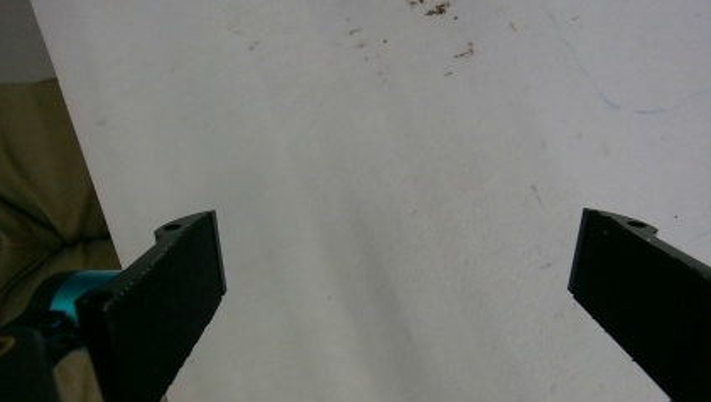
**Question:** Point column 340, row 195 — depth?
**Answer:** 21.0cm.

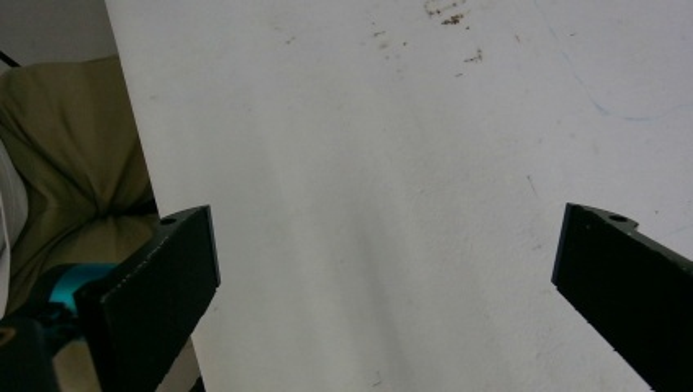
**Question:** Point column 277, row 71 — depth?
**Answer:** 24.9cm.

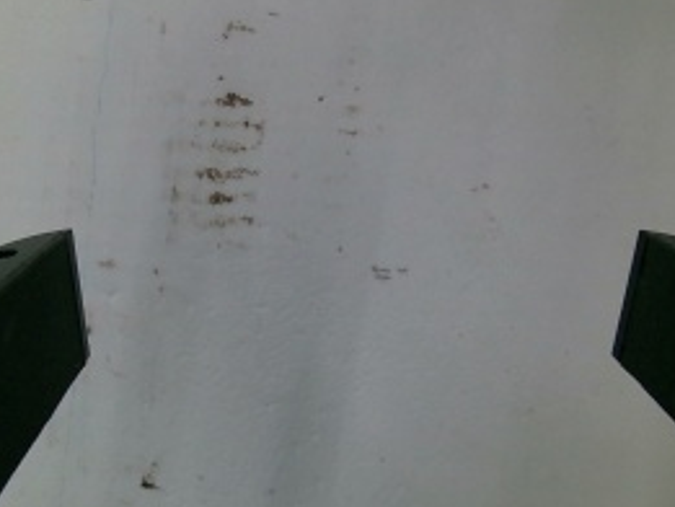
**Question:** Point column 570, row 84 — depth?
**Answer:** 25.3cm.

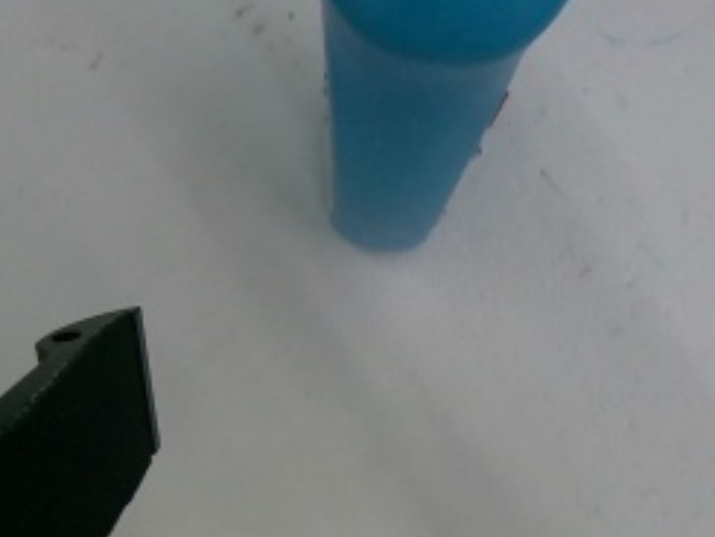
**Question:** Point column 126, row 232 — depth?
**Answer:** 24.9cm.

